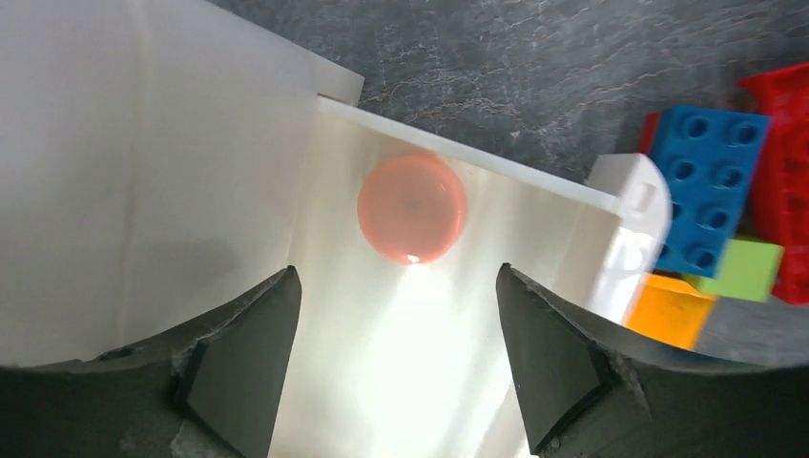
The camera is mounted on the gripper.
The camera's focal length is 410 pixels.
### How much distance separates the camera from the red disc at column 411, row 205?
About 0.209m.

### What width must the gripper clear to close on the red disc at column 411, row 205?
I'd put it at 0.056m.

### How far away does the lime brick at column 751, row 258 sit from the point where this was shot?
Depth: 0.169m.

